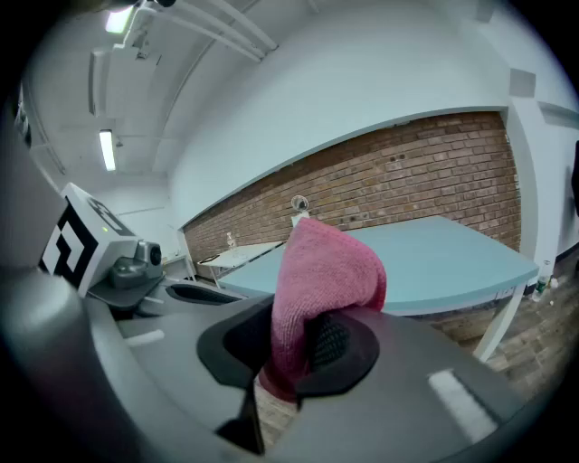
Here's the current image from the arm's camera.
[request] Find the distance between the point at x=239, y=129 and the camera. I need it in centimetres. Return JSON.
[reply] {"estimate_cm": 120.6}
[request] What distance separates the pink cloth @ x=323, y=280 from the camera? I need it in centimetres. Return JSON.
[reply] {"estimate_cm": 7.8}
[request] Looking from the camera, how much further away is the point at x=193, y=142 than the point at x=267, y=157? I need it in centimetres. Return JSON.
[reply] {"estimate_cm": 68.3}
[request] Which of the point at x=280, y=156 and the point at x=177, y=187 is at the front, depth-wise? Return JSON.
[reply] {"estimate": "point at x=280, y=156"}
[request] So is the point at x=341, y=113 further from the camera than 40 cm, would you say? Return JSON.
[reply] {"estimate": true}
